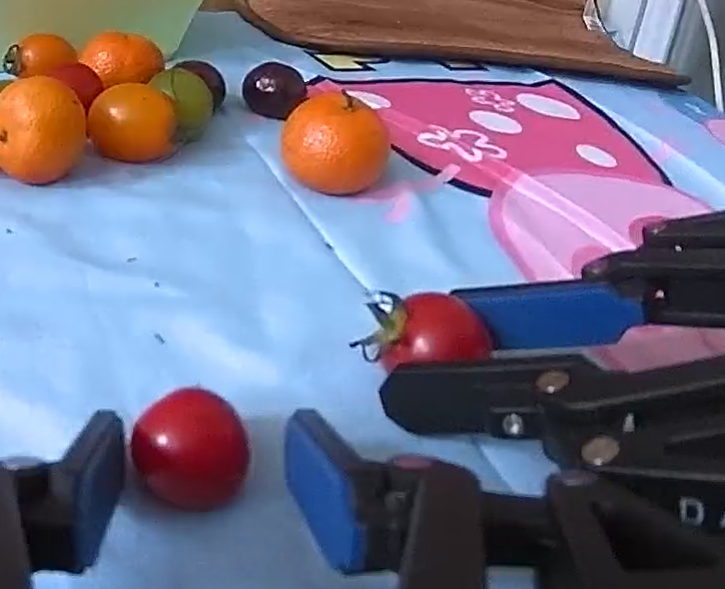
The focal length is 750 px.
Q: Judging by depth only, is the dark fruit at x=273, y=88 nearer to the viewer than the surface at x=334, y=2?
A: yes
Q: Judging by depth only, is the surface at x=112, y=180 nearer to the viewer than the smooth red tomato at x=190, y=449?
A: no
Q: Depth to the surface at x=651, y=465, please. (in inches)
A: 4.8 in
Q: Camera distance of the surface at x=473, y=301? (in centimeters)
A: 20.7 cm
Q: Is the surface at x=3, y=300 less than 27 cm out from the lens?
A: yes
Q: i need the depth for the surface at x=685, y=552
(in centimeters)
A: 8.1 cm
